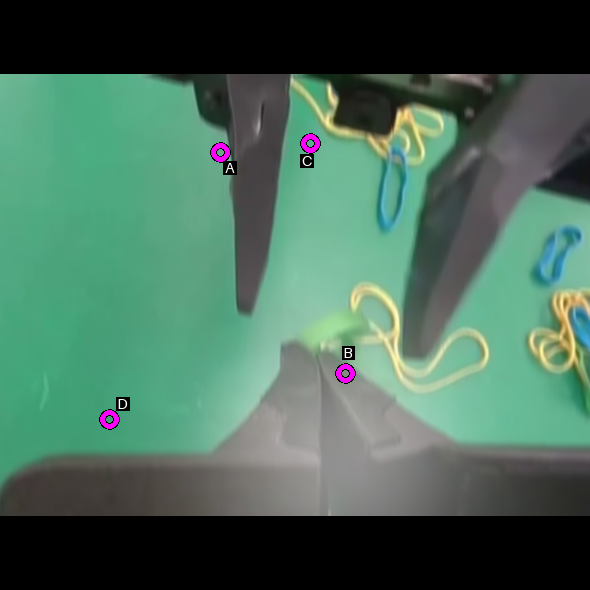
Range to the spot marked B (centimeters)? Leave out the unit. 9.0
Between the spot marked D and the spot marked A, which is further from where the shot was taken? spot marked A
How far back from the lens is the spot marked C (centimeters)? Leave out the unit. 36.4
